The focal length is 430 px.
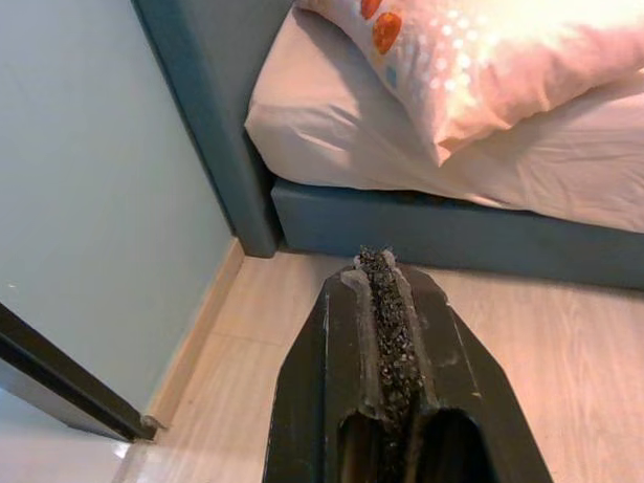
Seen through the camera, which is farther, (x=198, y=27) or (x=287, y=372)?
(x=198, y=27)

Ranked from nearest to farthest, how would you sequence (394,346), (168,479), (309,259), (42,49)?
(394,346), (42,49), (168,479), (309,259)

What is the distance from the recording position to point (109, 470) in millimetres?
731

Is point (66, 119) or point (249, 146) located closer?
point (66, 119)

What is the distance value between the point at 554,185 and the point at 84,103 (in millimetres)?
698

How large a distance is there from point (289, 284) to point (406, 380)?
928 mm

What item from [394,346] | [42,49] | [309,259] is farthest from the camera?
[309,259]

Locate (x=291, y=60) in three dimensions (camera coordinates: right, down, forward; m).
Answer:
(-0.059, -0.347, 0.818)

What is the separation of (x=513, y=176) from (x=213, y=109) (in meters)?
0.510

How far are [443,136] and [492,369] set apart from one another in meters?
0.473

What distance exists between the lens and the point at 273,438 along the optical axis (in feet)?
0.197

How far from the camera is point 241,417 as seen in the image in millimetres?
785

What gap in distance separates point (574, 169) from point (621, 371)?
39.8cm

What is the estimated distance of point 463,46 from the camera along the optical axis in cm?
50.3

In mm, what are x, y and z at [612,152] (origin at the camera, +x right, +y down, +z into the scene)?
(427, -131, 623)

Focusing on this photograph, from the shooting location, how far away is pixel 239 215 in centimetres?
93.9

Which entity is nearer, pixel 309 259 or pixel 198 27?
pixel 198 27

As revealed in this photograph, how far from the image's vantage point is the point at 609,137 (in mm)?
611

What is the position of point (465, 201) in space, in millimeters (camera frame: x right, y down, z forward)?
(263, -73, 782)

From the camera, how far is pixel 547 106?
1.819ft

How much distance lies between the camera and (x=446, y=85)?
19.75 inches

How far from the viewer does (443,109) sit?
500 mm

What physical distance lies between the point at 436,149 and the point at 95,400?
0.606 m
